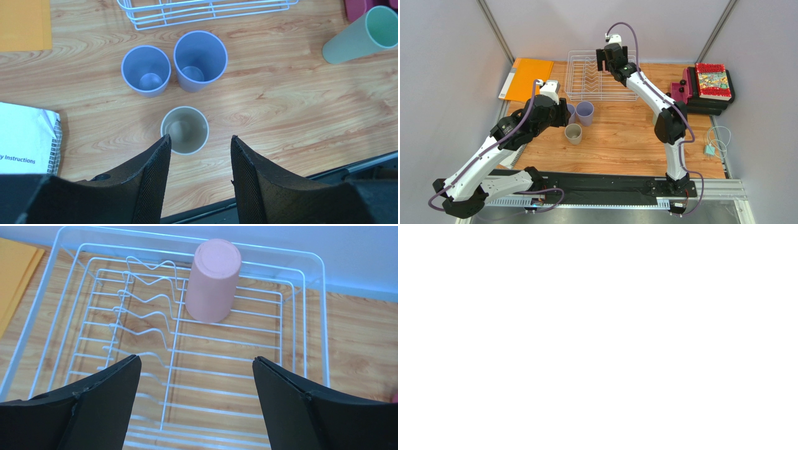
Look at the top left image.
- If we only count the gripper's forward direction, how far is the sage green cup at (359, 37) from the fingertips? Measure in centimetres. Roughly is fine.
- 30 cm
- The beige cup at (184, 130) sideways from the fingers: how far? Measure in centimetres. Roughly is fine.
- 4 cm to the left
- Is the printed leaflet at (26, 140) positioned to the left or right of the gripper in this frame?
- left
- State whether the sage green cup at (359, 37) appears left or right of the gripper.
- right
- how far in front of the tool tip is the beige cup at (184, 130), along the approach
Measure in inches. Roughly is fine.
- 7 in
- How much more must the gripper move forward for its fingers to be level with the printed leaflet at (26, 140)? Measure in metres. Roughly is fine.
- 0.11 m
